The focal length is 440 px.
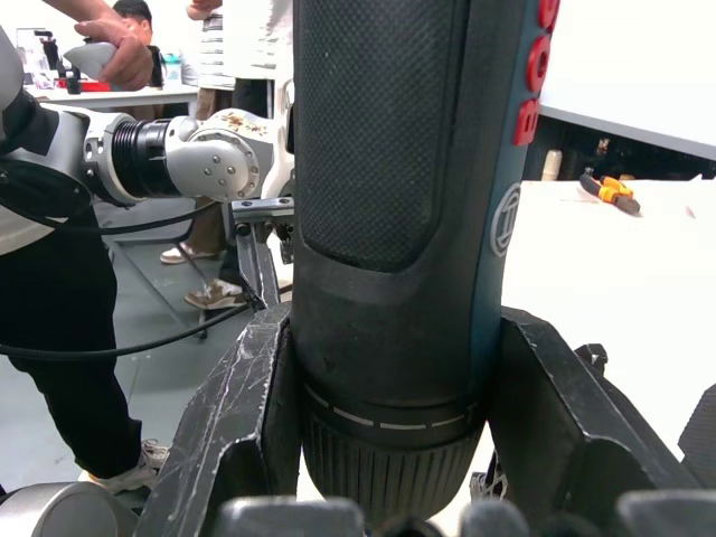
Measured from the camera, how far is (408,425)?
7.3 cm

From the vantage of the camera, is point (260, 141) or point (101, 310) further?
point (101, 310)

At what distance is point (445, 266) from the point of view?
2.47 inches

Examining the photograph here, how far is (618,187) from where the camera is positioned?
2.141ft

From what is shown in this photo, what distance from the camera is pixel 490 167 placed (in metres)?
0.060

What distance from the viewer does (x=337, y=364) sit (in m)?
0.071

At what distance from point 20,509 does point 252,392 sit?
1.153ft

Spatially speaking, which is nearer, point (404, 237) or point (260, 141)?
point (404, 237)

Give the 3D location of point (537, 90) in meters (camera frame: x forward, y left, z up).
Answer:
(0.061, -0.025, 0.025)

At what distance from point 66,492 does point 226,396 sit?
0.344 metres

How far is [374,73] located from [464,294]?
0.110ft

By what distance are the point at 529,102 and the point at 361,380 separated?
0.158 feet

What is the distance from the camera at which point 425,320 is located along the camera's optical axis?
65 millimetres

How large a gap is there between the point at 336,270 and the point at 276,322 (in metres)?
0.021

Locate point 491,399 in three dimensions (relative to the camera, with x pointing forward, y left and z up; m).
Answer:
(0.083, -0.025, -0.025)

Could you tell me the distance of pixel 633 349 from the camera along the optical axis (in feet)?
1.100

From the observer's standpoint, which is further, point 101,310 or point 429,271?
point 101,310

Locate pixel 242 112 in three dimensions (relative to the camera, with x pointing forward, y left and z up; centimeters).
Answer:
(30.8, 8.3, 11.1)

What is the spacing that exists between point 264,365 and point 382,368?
0.018 metres

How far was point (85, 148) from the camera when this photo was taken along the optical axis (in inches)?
11.60

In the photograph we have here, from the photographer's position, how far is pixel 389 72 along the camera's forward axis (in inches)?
2.20

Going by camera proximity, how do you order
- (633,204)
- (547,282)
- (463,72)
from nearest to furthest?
(463,72) → (547,282) → (633,204)

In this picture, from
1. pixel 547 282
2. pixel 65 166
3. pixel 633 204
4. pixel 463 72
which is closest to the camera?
pixel 463 72
